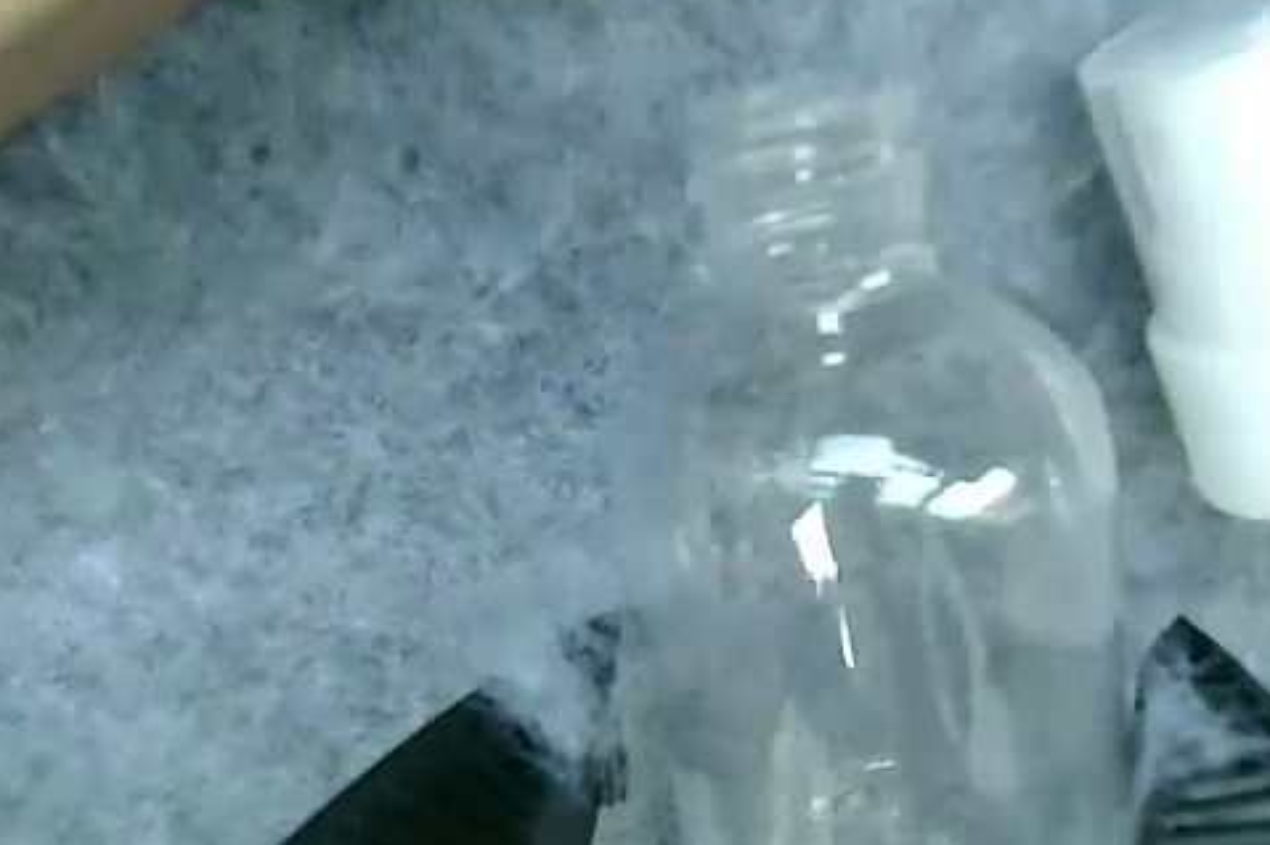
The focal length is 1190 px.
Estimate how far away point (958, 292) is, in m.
0.116
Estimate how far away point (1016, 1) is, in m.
0.109
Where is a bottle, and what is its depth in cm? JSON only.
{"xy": [884, 478], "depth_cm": 11.8}
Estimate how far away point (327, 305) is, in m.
0.125
